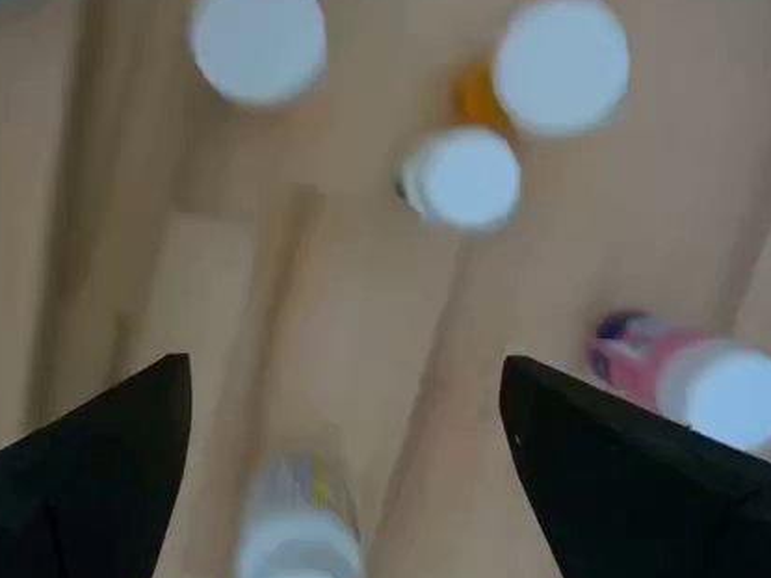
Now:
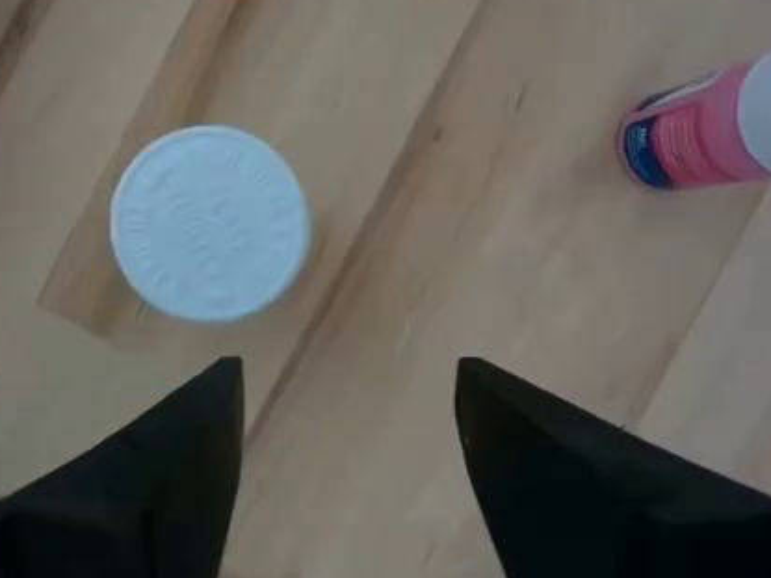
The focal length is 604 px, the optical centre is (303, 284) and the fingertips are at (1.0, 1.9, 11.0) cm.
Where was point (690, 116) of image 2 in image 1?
[631, 373]
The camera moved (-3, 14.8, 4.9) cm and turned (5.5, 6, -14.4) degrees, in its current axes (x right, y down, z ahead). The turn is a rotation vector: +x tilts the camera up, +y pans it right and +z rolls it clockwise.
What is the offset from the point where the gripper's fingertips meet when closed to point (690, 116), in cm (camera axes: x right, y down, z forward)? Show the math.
In image 1: (631, 373)
Lens distortion: small
Without the rotation = (631, 373) rotated by (-5.5, -6, 14.4) degrees = (523, 497)
Parallax in y = 497 - 116 = 381 px
Pixels from centre = 497 - 284 = 213 px
Depth = (focal length * move down - pixels from centre * move ahead) / parallax = (604 * 14.8 - 213 * 4.9) / 381 = (8939.2 - 1043.7) / 381 = 7895.5 / 381 = 20.7 cm
Right of the camera ~ 13.4 cm
Down from the camera ~ -5.9 cm
Offset = (right, down, depth) - fingertips = (13.4, -5.9, 20.7) - (1.0, 1.9, 11.0) = (12.4, -7.8, 9.7) cm
Would the fingertips close on that exact spot? no
